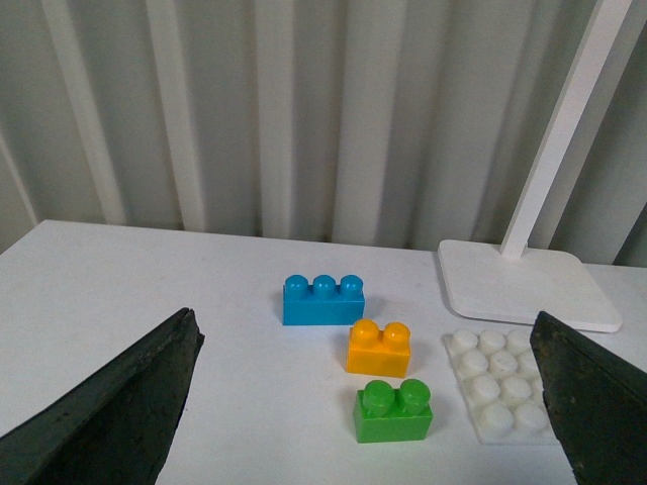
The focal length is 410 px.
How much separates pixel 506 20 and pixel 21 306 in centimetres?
71.7

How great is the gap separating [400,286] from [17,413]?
46.1 cm

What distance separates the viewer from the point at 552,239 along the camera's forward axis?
2.388ft

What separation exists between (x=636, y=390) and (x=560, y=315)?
521 mm

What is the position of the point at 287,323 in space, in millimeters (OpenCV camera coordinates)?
(-43, 93, 496)

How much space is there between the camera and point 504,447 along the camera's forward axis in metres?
0.38

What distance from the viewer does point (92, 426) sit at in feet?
0.20

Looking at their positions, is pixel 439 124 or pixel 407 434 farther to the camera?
pixel 439 124

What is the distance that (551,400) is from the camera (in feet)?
0.30

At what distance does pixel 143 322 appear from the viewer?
19.35 inches

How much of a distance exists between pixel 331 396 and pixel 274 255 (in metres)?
0.27

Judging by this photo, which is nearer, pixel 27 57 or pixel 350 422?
pixel 350 422

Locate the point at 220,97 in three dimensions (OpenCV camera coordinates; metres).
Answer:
(-0.154, -0.228, 0.608)

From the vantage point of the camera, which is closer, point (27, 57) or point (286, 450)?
point (286, 450)

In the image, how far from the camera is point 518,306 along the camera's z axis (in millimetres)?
531

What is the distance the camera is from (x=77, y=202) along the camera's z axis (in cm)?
73.6

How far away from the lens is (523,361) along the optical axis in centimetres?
44.2
